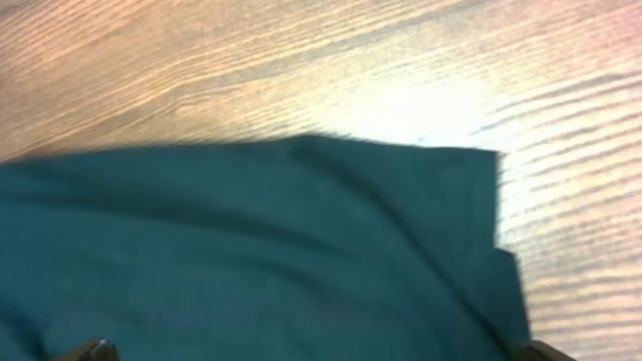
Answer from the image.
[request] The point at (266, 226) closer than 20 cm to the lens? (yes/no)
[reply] No.
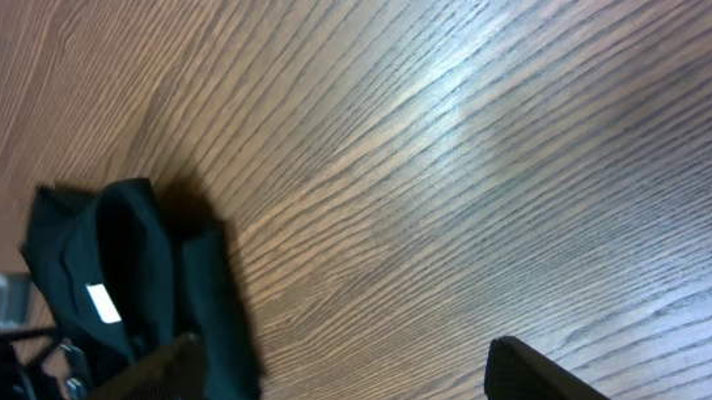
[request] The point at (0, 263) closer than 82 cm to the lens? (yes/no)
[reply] Yes.
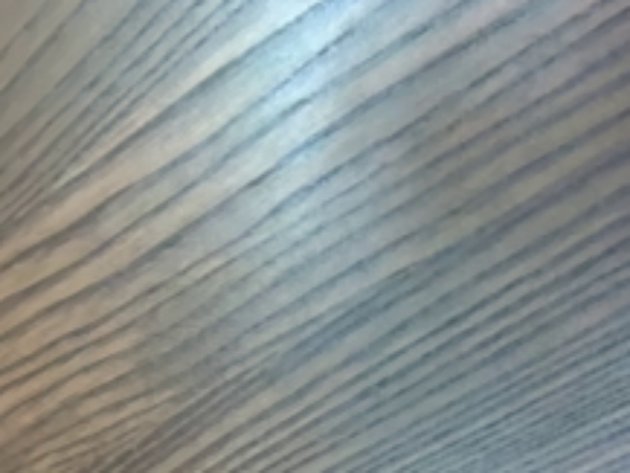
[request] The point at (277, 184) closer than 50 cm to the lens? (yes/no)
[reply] Yes.
